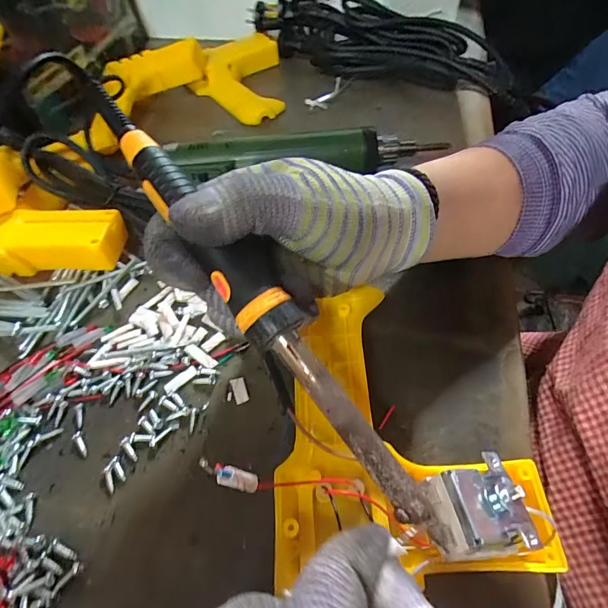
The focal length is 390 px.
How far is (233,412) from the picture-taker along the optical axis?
228 millimetres

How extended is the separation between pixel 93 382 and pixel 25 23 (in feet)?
1.155

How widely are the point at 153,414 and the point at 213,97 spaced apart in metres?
0.369

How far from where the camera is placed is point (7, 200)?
290 millimetres

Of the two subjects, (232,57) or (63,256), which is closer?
(63,256)

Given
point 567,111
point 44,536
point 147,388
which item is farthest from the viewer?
point 567,111

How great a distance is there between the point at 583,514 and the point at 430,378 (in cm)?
10.1

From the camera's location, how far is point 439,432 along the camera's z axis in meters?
0.216

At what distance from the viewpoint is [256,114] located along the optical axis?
0.413 meters

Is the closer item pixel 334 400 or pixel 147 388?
pixel 334 400

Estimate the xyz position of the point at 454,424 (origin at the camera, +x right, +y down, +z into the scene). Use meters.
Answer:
(0.085, 0.068, 0.219)

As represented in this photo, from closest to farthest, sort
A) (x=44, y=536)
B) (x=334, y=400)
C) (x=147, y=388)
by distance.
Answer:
(x=334, y=400) → (x=44, y=536) → (x=147, y=388)

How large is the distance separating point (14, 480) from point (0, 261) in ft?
0.507

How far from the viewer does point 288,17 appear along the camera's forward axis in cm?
45.7

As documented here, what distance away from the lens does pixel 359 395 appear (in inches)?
7.91

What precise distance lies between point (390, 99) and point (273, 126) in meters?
0.136

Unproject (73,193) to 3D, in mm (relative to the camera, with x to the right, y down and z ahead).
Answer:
(-203, -97, 340)

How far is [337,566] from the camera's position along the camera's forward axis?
110 mm

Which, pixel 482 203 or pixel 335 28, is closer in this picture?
pixel 482 203

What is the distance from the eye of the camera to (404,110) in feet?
1.380

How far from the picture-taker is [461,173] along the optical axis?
8.78 inches

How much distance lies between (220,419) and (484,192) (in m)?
0.203

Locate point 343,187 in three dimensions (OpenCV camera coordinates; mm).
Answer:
(18, -52, 174)
